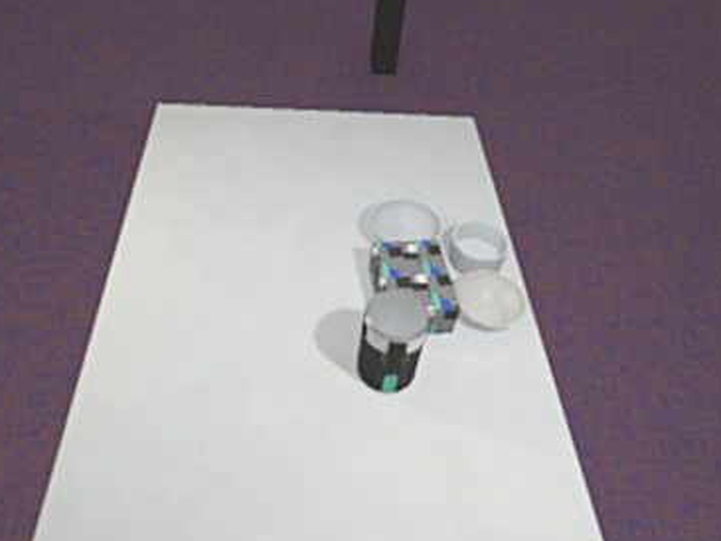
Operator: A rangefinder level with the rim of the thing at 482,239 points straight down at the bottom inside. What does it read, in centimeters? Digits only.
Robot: 3.4
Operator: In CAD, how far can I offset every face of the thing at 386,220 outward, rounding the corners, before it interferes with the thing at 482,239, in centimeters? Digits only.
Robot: 1.8
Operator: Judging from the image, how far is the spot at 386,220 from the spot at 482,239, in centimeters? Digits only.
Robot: 14.7
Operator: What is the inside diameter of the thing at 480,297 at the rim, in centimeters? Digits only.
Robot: 9.2
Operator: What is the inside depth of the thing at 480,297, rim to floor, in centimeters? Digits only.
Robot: 2.9
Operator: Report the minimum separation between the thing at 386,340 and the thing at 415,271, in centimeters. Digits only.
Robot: 1.0
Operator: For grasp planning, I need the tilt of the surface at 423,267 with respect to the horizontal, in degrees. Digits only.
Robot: 0
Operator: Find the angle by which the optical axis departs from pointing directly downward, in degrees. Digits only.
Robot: 43
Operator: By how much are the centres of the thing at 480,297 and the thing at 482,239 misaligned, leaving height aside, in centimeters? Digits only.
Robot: 9.9
